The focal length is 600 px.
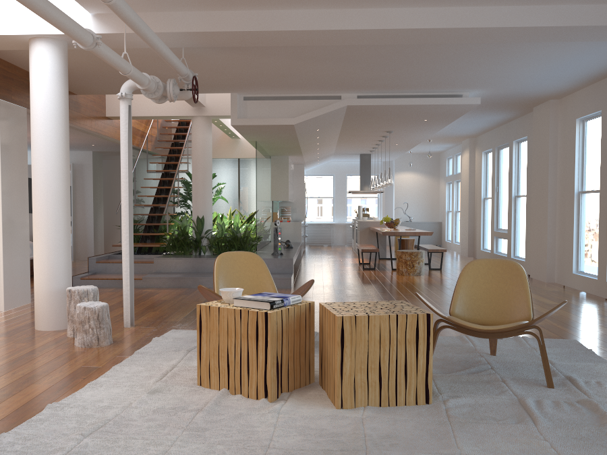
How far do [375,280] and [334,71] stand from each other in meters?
3.55

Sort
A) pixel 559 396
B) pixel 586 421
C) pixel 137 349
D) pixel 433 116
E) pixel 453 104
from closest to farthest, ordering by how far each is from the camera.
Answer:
pixel 586 421 → pixel 559 396 → pixel 137 349 → pixel 453 104 → pixel 433 116

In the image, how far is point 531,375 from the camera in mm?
3968

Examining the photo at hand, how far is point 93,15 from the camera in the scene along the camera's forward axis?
17.0 ft

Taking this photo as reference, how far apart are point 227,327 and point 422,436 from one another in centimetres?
127

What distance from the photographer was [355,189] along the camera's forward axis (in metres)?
18.3

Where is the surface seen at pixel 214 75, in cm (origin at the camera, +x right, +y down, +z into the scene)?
(-108, -183, 721)

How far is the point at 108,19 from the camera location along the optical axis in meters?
5.17

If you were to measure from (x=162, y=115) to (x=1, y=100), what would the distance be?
3304 millimetres

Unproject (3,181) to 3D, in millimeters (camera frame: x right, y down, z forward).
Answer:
(-3226, -494, 6368)

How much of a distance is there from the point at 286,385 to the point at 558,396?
159cm

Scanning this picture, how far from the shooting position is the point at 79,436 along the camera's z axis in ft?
9.16

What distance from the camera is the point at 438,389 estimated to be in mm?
3600

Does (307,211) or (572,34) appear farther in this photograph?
(307,211)

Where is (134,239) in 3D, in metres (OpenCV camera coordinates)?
(-2.98, 0.21, 10.47)

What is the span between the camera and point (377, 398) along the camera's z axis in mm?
3295

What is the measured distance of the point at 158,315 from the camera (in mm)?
6126

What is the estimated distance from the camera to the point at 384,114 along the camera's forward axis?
9.06 metres

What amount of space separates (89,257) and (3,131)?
296 cm

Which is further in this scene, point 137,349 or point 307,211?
point 307,211

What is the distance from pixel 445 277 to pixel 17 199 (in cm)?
638

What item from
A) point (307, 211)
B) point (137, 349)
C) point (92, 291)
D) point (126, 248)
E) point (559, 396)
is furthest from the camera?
point (307, 211)
